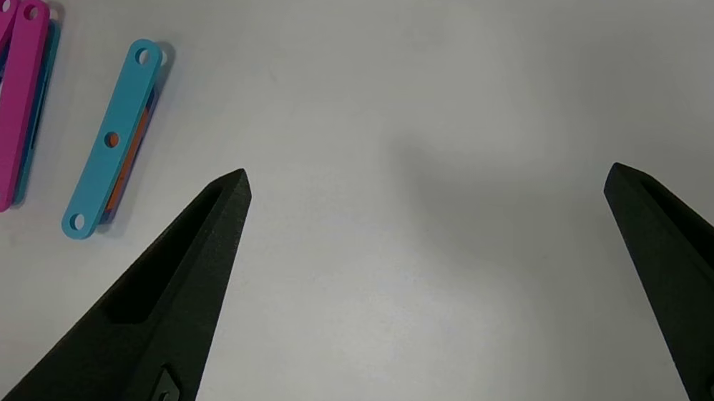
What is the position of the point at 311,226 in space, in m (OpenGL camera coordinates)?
(-0.024, -0.014, -0.249)

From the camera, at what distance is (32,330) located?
290 mm

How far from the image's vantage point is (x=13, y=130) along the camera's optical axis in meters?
0.288

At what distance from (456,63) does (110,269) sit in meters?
0.227

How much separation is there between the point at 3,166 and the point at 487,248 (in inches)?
11.11

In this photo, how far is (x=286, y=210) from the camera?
254 mm

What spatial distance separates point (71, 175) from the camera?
0.952ft

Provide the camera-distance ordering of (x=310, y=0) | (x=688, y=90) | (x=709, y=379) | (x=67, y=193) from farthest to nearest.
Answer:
(x=67, y=193) > (x=310, y=0) > (x=688, y=90) > (x=709, y=379)

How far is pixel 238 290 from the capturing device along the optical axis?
0.257 m

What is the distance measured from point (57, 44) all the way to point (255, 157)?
5.97 inches

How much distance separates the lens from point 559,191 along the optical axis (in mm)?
219

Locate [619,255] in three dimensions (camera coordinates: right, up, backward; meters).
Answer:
(0.124, -0.026, -0.210)

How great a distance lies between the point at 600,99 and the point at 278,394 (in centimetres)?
22.2

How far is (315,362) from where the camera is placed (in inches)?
9.60

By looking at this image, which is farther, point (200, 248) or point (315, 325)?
point (315, 325)

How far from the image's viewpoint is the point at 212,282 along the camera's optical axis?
10.1 cm

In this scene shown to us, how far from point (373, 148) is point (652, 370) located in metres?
0.170

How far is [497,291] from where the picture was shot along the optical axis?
22.3 cm

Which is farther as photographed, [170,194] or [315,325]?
[170,194]

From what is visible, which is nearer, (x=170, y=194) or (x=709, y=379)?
(x=709, y=379)

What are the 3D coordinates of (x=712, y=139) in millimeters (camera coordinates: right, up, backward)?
(166, 29, -204)

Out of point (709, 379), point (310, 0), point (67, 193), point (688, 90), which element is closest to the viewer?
point (709, 379)

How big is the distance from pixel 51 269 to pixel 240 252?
0.123 metres
